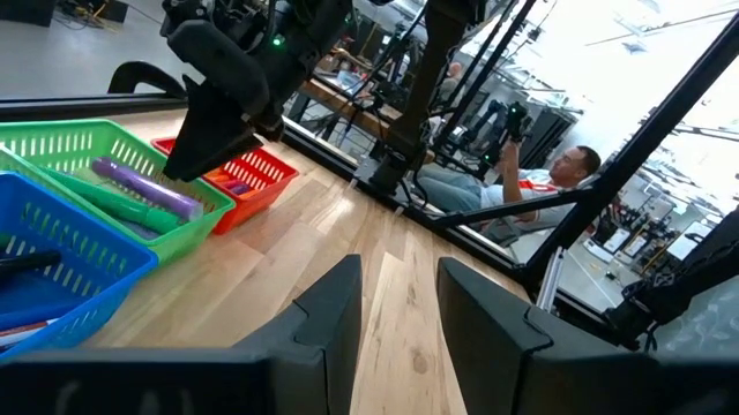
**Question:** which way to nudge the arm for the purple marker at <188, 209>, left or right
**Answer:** Left

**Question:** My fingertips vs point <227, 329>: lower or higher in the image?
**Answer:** Higher

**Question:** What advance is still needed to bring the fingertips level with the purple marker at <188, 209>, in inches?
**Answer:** ~8.0 in

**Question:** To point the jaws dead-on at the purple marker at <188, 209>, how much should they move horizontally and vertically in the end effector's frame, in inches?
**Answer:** Left 6.6 in and down 2.1 in

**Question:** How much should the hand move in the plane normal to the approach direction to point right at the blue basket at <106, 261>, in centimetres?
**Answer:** Left 18.4 cm and down 5.9 cm

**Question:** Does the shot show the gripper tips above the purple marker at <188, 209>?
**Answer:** No

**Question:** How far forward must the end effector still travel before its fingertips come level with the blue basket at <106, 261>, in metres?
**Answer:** ~0.120 m

